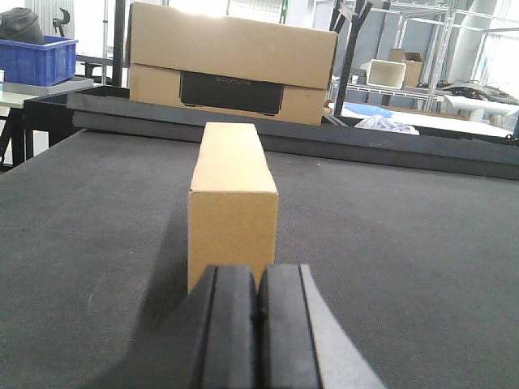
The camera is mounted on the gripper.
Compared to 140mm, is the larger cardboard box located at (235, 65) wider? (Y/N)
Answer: Y
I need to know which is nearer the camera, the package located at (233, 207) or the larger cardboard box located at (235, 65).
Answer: package
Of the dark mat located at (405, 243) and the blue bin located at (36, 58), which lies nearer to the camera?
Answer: dark mat
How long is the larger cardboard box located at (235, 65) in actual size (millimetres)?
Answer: 475
